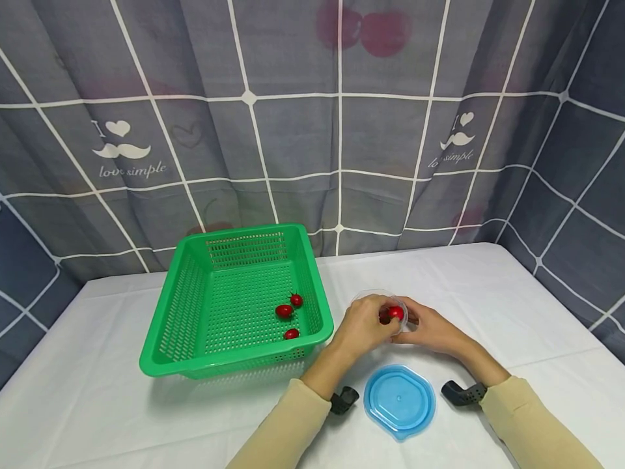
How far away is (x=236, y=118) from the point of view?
20.77 inches

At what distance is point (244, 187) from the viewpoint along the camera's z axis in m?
0.626

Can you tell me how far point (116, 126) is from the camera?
20.35 inches

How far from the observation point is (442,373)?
46.9cm

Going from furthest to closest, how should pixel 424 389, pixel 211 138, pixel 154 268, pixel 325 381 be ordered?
pixel 154 268 > pixel 211 138 > pixel 424 389 > pixel 325 381

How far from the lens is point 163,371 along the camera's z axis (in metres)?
0.413

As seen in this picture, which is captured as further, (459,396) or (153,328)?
(153,328)

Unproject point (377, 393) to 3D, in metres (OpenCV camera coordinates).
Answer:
(0.099, 0.271, 0.454)

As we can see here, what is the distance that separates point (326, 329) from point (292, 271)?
26.5 cm

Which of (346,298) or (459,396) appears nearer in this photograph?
(459,396)

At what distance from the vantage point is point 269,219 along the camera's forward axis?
69.3cm

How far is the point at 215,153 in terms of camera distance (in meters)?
0.577

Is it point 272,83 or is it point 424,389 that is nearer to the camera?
point 424,389

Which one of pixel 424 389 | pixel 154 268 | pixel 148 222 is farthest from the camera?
pixel 154 268

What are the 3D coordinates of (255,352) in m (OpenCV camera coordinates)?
(-0.078, 0.183, 0.429)

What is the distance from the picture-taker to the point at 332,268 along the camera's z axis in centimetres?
71.0

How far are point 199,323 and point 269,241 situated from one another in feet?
0.772

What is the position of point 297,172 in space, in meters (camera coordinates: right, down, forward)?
(-0.030, -0.138, 0.608)

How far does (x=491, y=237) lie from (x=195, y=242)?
2.421 feet

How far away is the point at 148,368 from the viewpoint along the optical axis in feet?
1.356

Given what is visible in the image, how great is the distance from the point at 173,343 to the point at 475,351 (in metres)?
0.467

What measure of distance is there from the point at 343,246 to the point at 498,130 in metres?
0.437

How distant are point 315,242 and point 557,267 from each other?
1.735 feet
